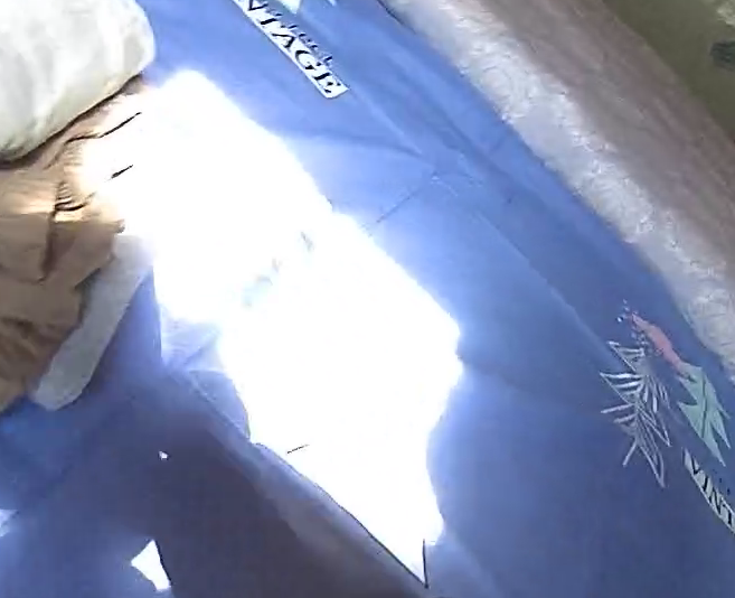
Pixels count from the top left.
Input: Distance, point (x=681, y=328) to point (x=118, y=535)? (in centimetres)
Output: They're about 75.6 cm apart.
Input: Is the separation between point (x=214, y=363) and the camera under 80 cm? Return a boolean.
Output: true
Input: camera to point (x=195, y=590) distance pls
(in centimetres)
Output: Roughly 28.4 cm.
